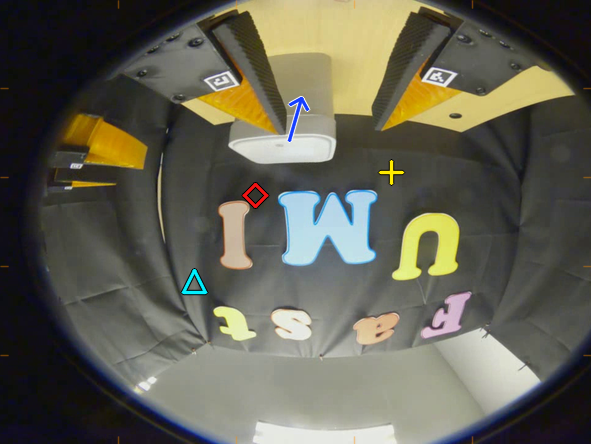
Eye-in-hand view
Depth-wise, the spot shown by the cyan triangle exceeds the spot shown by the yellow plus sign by 11.1 inches.
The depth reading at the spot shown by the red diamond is 34.9 inches.
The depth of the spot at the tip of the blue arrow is 13.1 inches.
